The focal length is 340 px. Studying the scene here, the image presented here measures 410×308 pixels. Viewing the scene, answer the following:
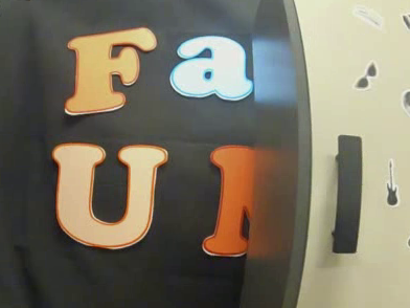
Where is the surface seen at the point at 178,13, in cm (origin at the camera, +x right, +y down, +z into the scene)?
(-6.3, -51.3, 99.0)

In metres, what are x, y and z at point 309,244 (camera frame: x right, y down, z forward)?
(0.128, 0.115, 0.368)

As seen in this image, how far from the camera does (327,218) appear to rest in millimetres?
372

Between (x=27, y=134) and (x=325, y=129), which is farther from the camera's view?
(x=27, y=134)

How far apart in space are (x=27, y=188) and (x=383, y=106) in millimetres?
896

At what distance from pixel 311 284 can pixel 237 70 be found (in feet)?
2.403

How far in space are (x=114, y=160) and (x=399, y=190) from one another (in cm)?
69.7

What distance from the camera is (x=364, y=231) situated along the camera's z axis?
14.54 inches

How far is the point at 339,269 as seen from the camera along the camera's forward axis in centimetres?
36.2

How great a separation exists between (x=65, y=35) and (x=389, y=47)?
3.027ft

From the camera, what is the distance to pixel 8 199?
2.739ft

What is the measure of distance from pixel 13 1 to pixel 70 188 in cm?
80.8

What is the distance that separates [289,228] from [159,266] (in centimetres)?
51.8

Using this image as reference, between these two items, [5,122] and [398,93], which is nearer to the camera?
[398,93]

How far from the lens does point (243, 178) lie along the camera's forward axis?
0.848 meters

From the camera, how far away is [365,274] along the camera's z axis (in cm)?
36.1

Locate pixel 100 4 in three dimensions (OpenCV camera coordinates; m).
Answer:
(-0.317, -0.578, 0.985)

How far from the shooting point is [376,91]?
40.4cm

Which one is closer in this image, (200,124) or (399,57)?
(399,57)

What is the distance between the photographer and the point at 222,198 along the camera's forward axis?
840 millimetres

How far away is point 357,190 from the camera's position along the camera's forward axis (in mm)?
342
